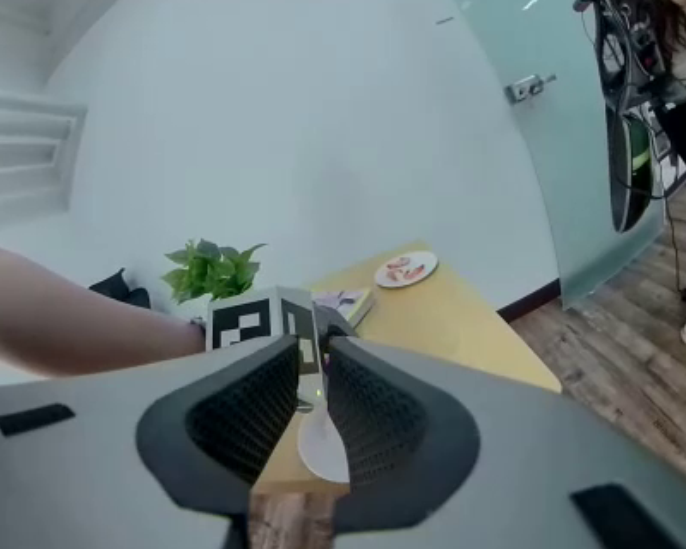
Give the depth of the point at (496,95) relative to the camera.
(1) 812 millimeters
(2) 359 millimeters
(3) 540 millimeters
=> 1
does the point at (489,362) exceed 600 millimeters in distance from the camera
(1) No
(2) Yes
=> 1
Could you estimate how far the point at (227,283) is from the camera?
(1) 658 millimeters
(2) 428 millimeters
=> 1
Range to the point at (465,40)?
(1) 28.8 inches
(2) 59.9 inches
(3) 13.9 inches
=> 1
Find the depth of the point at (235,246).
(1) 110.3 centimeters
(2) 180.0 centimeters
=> 1
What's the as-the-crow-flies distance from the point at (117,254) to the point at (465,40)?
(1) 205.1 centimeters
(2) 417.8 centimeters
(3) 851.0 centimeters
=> 1
